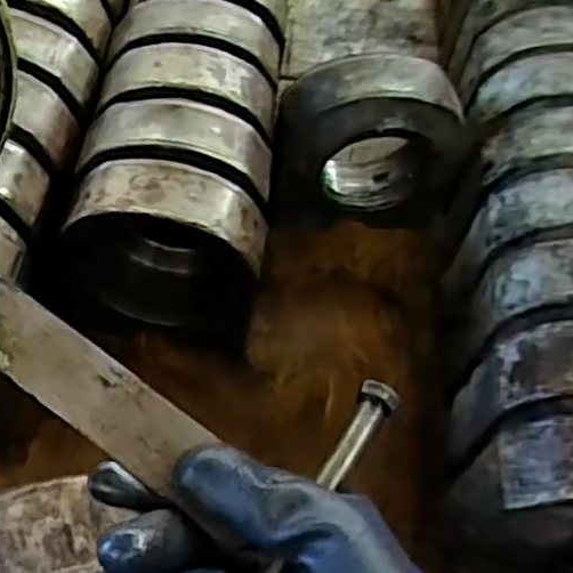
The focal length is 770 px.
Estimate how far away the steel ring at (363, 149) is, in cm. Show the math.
Opposite edges: (275, 139), (473, 139)
Real span ≈ 25.1 cm
Apparent span = 473 − 275 = 198 px
Depth = focal length × real span / apparent span = 770 × 25.1 / 198 = 97.6 cm
